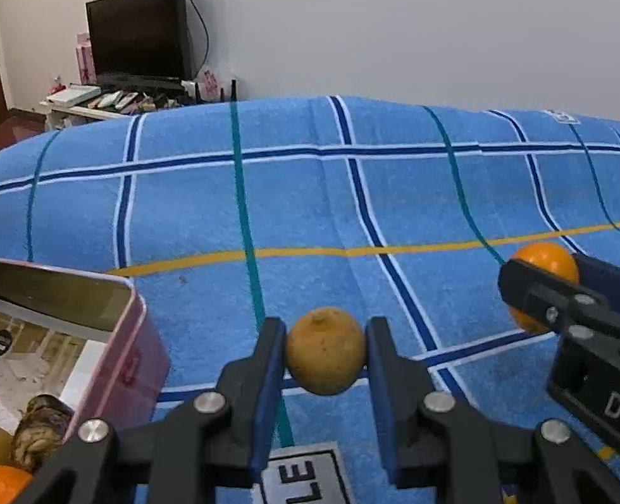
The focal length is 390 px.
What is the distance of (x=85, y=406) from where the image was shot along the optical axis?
10.6 cm

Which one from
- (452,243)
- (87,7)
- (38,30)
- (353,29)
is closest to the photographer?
(452,243)

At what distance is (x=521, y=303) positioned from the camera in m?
0.129

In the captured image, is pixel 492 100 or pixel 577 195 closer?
pixel 577 195

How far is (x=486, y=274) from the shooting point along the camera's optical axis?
0.722ft

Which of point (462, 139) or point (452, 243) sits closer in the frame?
point (452, 243)

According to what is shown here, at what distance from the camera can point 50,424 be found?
113 mm

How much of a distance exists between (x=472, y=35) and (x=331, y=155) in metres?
1.047

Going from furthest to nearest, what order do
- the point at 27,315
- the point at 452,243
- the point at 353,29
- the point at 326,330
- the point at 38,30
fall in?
the point at 38,30 > the point at 353,29 > the point at 452,243 > the point at 27,315 > the point at 326,330

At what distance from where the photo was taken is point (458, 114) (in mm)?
287

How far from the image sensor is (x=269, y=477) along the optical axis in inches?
5.21

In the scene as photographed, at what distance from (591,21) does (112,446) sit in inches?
51.03

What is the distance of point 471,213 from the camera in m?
0.260

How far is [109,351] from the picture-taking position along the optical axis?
12.5cm

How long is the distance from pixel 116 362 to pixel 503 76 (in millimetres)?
1239

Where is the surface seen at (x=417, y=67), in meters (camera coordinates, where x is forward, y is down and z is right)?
(1.125, -0.599, 0.350)

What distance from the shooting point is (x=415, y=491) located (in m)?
0.126

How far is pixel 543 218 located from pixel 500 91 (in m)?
0.987

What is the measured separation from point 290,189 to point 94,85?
2.180 m

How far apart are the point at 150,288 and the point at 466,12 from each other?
1.190 metres

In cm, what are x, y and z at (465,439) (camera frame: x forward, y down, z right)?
(6.6, 3.8, 3.0)

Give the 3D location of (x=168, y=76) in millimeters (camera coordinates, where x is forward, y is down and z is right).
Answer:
(1496, -761, -630)

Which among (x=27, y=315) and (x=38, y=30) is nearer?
(x=27, y=315)
